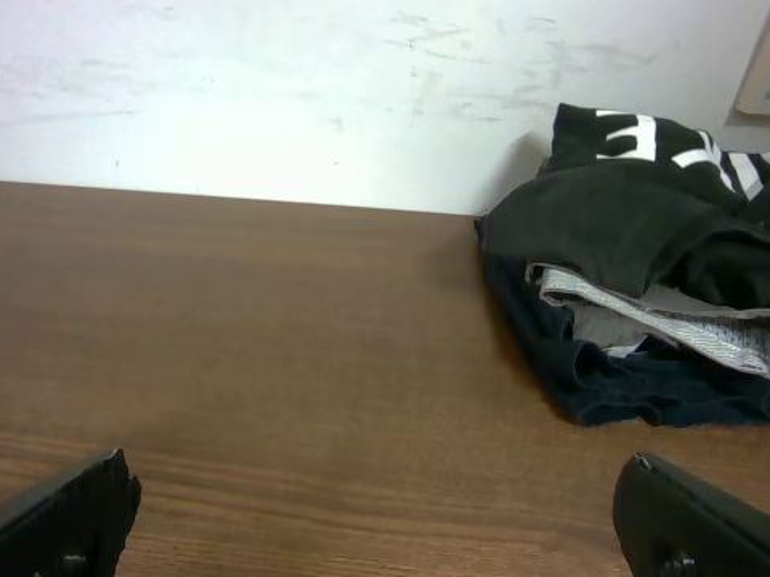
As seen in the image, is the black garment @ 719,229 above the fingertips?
Yes.
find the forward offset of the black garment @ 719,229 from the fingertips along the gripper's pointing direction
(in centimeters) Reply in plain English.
The gripper's remaining advance to be level with the black garment @ 719,229 is 25.7 cm.
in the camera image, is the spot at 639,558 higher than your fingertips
No.
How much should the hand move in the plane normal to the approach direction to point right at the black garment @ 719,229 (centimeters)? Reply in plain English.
The sideways and vertical offset from the gripper's axis to the black garment @ 719,229 is 22.7 cm to the right and 3.6 cm down.
